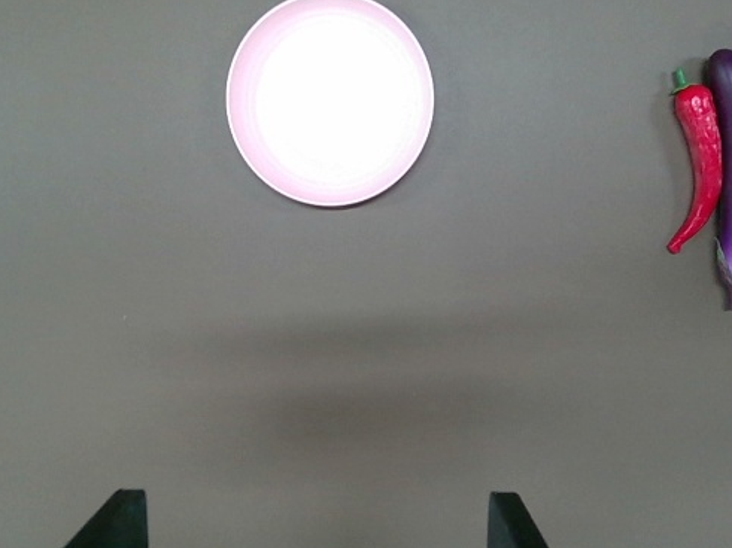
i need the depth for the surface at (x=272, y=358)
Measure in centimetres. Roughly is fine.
About 60 cm.
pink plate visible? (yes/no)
Yes.
